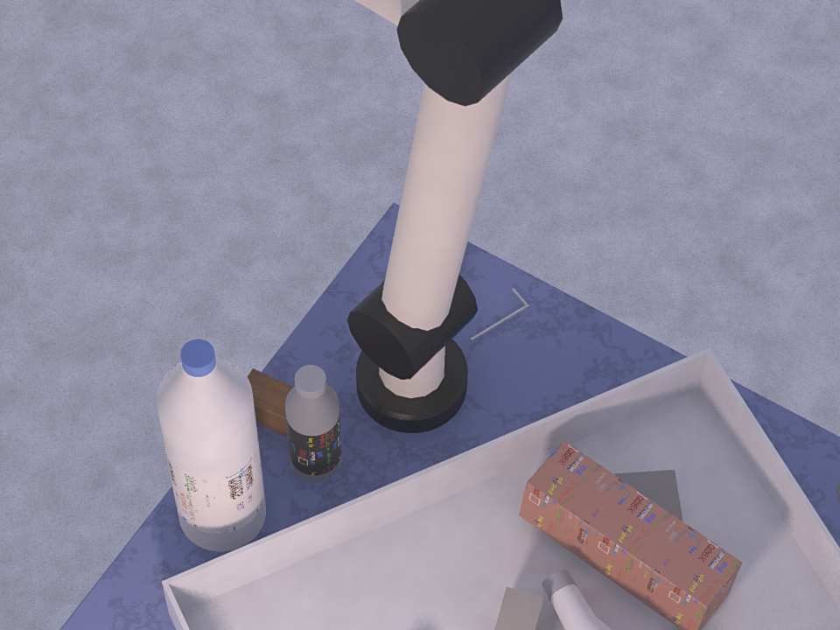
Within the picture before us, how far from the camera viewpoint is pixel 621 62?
3.292 metres

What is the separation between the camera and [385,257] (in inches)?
89.57

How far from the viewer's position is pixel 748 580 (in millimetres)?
2073

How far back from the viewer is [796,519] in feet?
6.804

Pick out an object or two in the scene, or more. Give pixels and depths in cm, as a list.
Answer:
- hex key (505, 318): 223.1 cm

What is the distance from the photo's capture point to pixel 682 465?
2.140 metres

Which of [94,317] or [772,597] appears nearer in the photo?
[772,597]

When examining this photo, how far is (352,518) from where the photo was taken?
2056 millimetres

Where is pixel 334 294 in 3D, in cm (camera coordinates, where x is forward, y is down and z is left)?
(224.9, -2.2, 9.2)

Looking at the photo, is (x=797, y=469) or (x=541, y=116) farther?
(x=541, y=116)

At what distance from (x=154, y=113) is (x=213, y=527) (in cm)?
131.5

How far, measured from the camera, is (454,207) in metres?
1.815

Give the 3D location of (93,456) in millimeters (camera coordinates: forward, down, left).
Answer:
(2914, 197, 455)

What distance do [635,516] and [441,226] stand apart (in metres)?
0.381

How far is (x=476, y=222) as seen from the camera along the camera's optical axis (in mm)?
3128

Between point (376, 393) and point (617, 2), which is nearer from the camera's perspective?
point (376, 393)

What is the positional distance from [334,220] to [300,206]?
0.057 m

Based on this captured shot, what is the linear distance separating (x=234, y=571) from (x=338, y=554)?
0.112 metres
